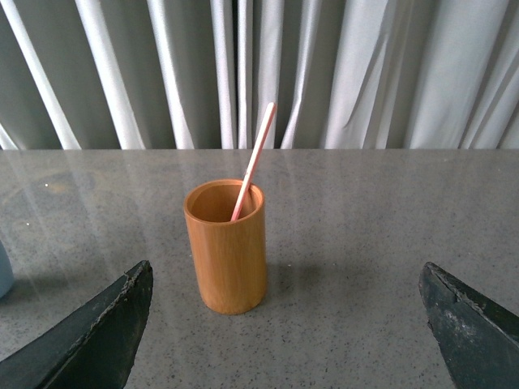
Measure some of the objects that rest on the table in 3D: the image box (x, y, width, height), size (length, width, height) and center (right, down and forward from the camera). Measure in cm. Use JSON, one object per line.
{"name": "orange cup", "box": [183, 179, 84, 135], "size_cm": [8.1, 7.7, 13.0], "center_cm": [-3.4, 6.0, 35.6]}

